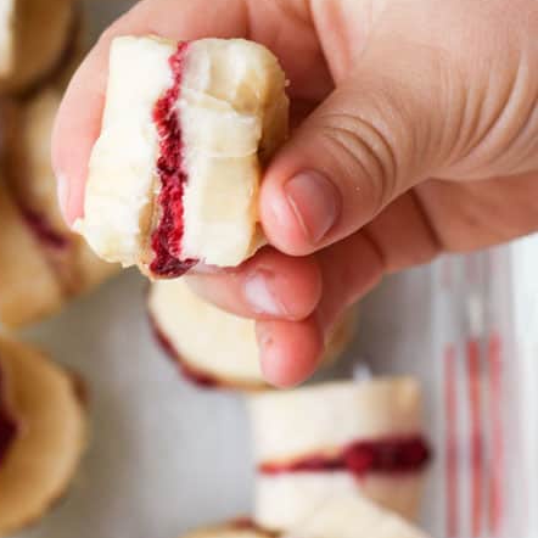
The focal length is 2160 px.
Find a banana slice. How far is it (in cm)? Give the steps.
Position in the image: (181, 153)
Edge pixels: (145, 273), (219, 39)
Size in the image = √((219 − 145)² + (273 − 39)²) = 245 px
True size ≈ 2.8 cm
Distance = focal length × true size / size in the image = 2160 × 2.8 / 245 = 24.7 cm
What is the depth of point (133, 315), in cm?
40.2
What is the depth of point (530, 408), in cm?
36.3
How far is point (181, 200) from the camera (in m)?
0.250
